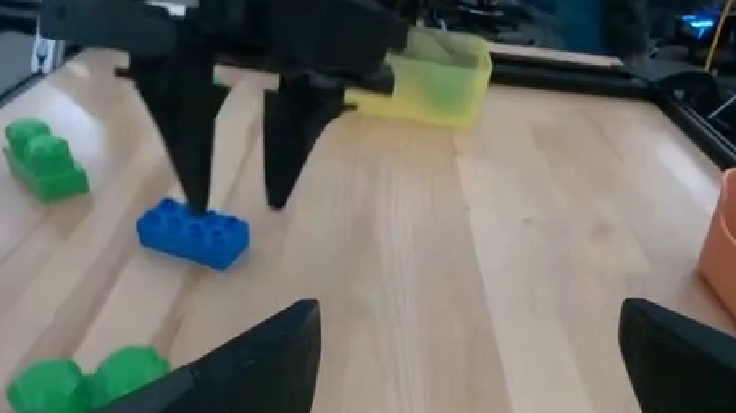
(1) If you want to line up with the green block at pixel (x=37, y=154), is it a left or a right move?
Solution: left
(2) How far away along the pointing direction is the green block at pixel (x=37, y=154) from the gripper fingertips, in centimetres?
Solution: 25.4cm
